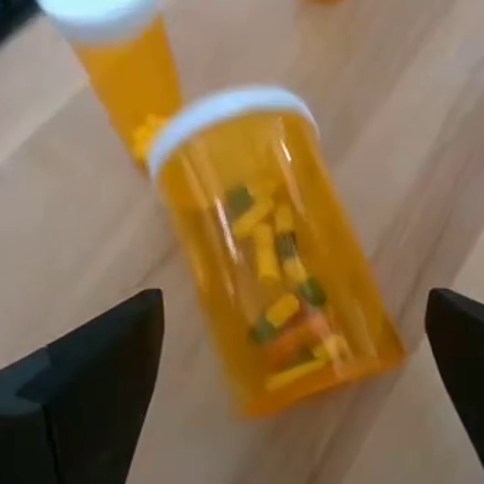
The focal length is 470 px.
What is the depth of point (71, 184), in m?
0.152
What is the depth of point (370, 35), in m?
0.173
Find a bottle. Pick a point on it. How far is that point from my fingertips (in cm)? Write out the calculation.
Where the fingertips would meet: pixel (294, 305), depth ≈ 10.9 cm
Bottle: pixel (299, 324), depth ≈ 10.8 cm
Ahead = object depth - fingertip depth = 10.8 - 10.9 = -0.1 cm
Right of the fingertips ≈ 0.1 cm
Down from the fingertips ≈ 0.4 cm
Distance = √(ahead² + right² + down²) = √((-0.1)² + 0.1² + 0.4²) = 0.4 cm
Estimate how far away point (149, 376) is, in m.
0.096
